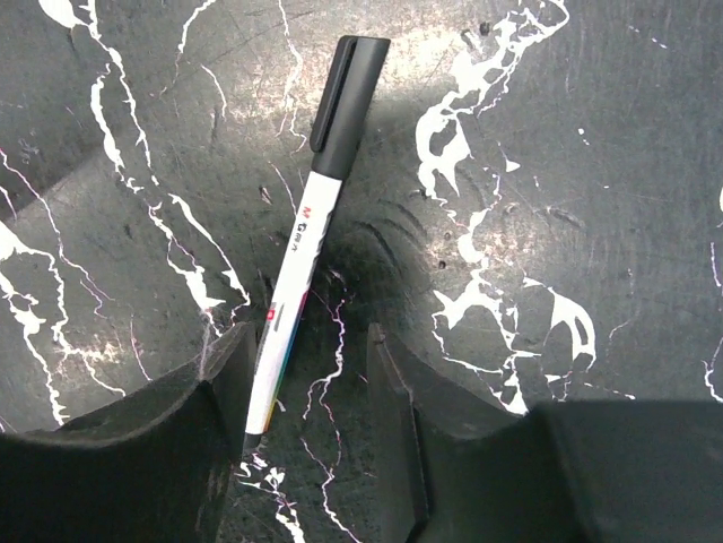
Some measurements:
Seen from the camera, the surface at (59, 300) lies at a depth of 6.5 in.
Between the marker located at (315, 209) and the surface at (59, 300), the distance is 3.9 in.
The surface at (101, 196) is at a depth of 6.1 in.
